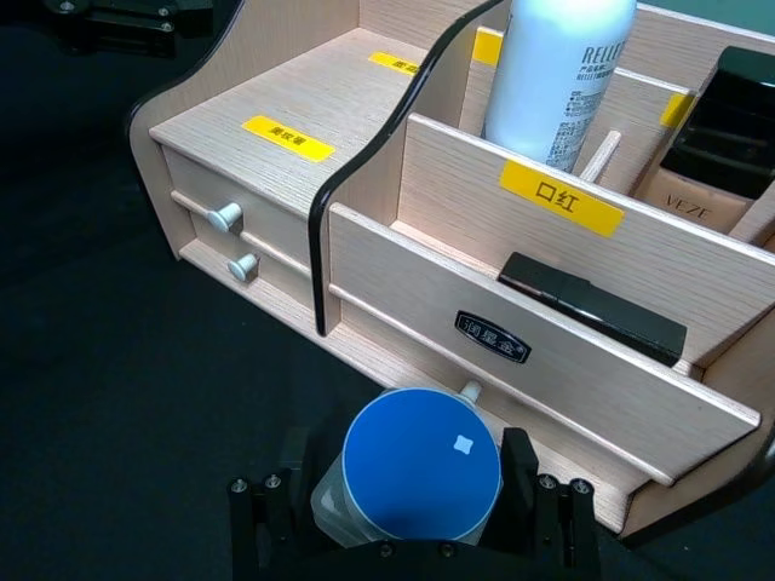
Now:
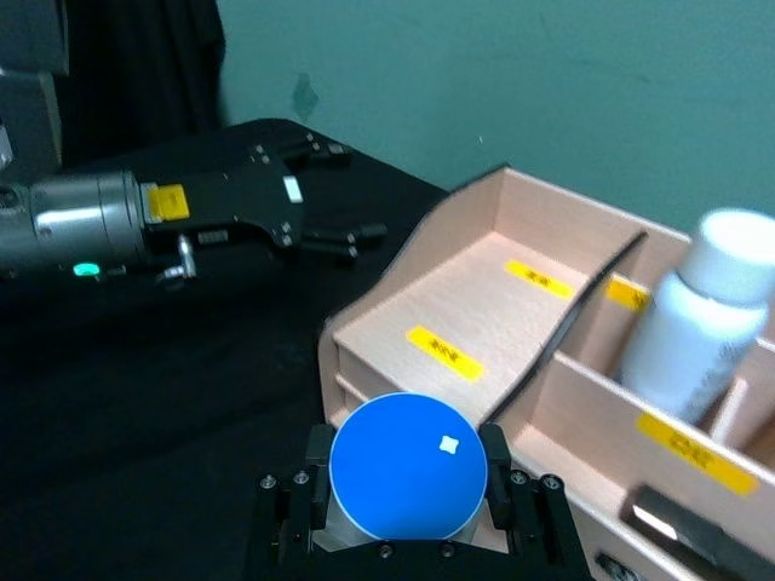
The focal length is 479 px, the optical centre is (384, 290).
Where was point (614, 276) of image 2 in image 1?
[479, 29]
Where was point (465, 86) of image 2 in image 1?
out of view
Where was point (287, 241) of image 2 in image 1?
[67, 7]
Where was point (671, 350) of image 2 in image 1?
[530, 71]
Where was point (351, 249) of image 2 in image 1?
[165, 25]
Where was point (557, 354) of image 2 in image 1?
[414, 115]
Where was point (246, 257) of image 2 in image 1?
[77, 97]
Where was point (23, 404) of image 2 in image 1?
out of view
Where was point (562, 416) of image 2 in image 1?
[427, 197]
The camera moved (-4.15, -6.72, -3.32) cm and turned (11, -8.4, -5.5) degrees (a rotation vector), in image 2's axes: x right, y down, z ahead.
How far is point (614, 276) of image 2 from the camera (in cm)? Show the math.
Match in image 1: (479, 29)
Lens distortion: small
With the camera's turn undone = (479, 29) rotated by (-11, 8.4, 5.5) degrees = (564, 143)
Disparity in y = 143 - 276 = -133 px
Pixels from centre = 143 - 290 = -147 px
Depth = (focal length · move down - pixels from centre · move ahead) / disparity = (479 · (-6.72) - (-147) · (-3.32)) / (-133) = (-3218.88 - 488.04) / (-133) = -3706.92 / (-133) = 27.9 cm
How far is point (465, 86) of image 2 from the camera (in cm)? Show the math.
Match in image 1: out of view, so can't triangulate
Depth ≈ 53.8 cm
